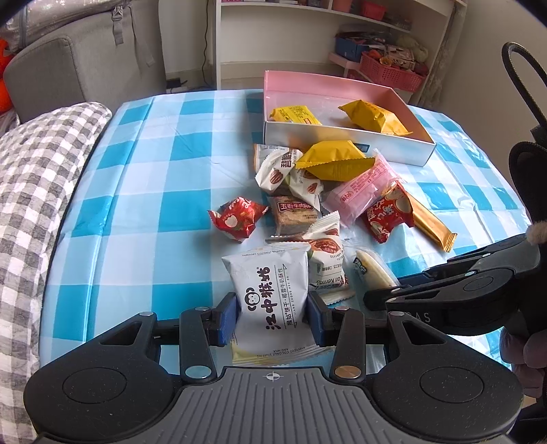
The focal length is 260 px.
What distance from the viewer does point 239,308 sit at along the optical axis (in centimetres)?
14.0

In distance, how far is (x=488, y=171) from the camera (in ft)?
1.249

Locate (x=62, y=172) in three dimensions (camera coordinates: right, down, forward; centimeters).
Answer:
(-26.2, -7.9, 22.7)

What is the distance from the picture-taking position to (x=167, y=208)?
0.257 meters

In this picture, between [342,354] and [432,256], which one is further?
[432,256]

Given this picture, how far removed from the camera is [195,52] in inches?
36.89

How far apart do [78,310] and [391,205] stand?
32.4 centimetres

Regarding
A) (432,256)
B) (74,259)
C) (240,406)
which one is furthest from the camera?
(432,256)

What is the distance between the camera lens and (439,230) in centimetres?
26.1

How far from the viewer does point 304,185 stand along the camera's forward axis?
25.6 cm

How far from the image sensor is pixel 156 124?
1.120ft

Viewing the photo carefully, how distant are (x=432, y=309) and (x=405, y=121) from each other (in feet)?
1.277

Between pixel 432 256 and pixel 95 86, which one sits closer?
pixel 432 256

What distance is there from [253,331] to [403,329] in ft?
0.278

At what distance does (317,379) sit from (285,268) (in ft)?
0.315

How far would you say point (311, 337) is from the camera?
13.9 cm

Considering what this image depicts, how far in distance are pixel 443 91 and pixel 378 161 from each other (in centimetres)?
118.1

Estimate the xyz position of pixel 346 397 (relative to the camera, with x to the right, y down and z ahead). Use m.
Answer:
(0.017, 0.038, 0.050)

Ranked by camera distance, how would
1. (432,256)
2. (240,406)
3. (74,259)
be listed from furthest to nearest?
(432,256) > (74,259) > (240,406)

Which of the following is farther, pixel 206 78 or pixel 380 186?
pixel 206 78

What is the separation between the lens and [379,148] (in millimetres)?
316

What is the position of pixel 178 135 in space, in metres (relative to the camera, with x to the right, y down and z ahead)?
(-0.138, -0.145, 0.329)

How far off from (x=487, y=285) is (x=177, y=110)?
17.70 inches
